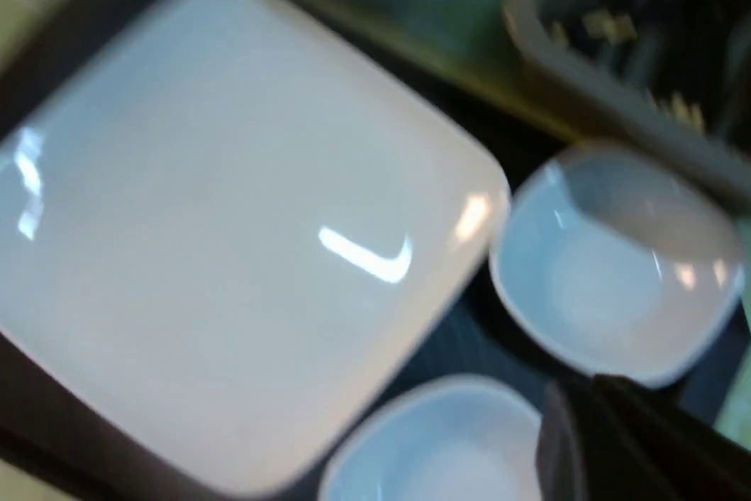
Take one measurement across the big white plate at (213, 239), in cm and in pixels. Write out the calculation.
True size ~ 24.9 cm
Opposite edges: (80, 398), (358, 53)
Size in the image = sqrt((358 - 80)**2 + (398 - 53)**2) = 443 px
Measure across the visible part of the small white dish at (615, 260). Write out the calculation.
True size ~ 12.4 cm
Opposite edges: (514, 201), (718, 332)
Size in the image = sqrt((718 - 514)**2 + (332 - 201)**2) = 242 px
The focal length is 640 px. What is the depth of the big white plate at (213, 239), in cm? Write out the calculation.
Distance from the camera = focal length * true size / size in the image = 640 * 24.9 / 443 = 36.0 cm
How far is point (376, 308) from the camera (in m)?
0.36
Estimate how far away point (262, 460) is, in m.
0.33
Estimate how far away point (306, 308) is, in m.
0.35
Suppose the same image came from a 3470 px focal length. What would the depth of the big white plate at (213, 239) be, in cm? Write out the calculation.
Distance from the camera = focal length * true size / size in the image = 3470 * 24.9 / 443 = 195.0 cm
